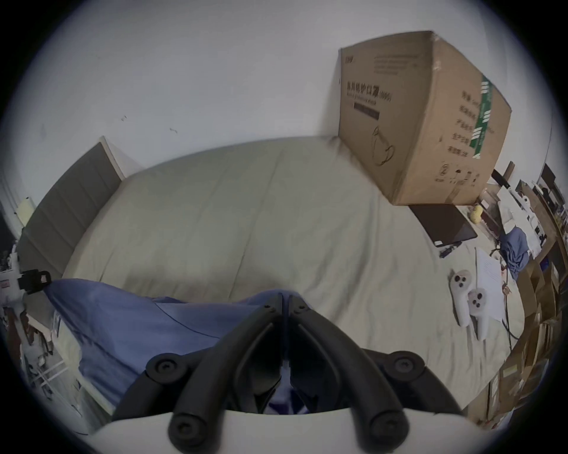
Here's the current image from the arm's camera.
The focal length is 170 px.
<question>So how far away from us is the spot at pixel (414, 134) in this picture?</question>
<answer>Approximately 0.284 meters.</answer>
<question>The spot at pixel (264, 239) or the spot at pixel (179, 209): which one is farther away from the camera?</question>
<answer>The spot at pixel (179, 209).</answer>
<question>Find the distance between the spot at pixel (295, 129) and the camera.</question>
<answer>Approximately 0.803 meters.</answer>
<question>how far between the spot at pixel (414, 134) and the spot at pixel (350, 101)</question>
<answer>Approximately 0.443 meters.</answer>
